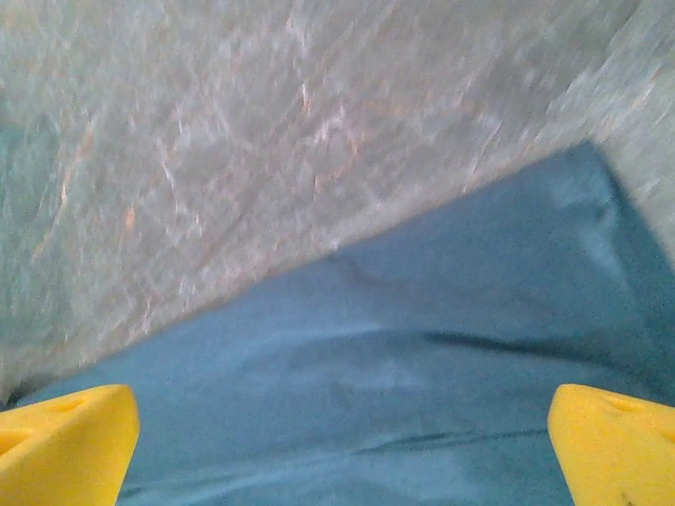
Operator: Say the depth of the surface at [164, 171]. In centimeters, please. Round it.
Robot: 32 cm
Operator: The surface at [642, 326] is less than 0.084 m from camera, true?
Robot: No
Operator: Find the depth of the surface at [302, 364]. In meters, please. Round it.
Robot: 0.25 m
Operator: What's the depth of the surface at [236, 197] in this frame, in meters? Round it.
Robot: 0.28 m
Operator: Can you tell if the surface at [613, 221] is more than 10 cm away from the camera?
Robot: Yes
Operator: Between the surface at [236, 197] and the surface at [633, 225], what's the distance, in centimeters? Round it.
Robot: 22 cm
